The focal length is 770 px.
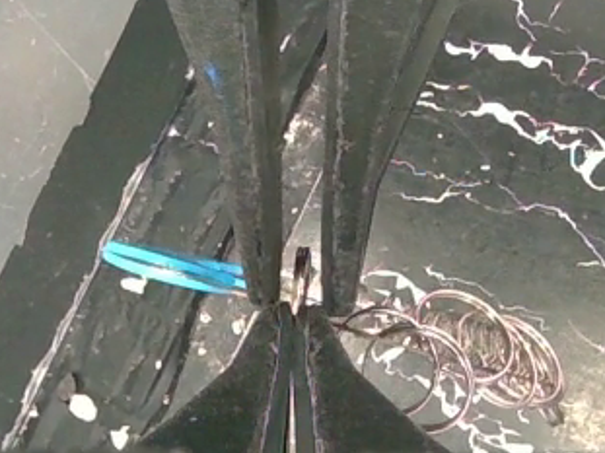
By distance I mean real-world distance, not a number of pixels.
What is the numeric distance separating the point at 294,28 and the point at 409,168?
0.111m

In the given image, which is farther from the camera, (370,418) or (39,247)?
(39,247)

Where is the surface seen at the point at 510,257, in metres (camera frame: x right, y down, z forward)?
(0.108, 0.016, 0.398)

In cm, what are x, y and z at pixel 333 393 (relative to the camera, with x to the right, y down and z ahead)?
(0.4, 2.1, 9.8)

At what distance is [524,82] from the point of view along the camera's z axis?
411 mm

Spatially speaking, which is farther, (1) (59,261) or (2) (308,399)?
(1) (59,261)

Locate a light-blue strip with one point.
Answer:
(166, 265)

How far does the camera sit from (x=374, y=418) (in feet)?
0.294

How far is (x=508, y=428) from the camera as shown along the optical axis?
0.385m

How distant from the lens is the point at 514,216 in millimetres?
401

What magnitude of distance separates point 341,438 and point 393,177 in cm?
34.2

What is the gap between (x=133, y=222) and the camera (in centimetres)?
45.0

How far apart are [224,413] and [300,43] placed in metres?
0.381

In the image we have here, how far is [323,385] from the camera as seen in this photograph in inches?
3.98

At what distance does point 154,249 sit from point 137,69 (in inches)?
4.41

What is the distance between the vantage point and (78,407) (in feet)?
1.446

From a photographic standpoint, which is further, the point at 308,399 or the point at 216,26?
the point at 216,26

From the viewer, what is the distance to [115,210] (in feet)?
1.481
